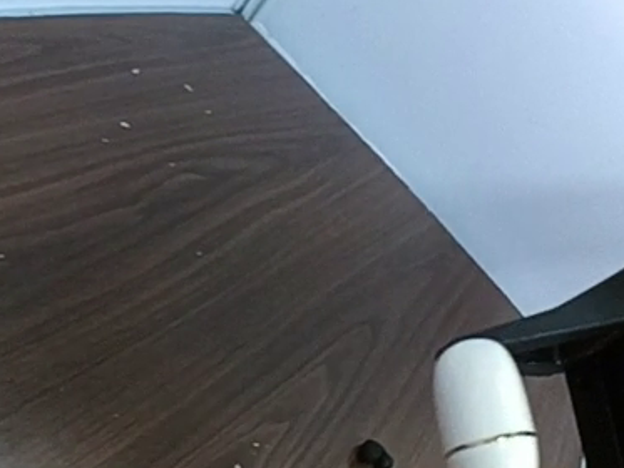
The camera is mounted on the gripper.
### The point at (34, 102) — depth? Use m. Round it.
Somewhere near 0.40 meters.

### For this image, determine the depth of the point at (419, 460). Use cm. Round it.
Depth: 40 centimeters.

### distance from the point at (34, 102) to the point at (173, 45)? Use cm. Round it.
approx 22 centimeters

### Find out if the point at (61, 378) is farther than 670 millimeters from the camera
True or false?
False.

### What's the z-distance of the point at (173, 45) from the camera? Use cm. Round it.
The camera is 58 centimeters from the point at (173, 45).

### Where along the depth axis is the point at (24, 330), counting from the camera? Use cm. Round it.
Somewhere near 29 centimeters.

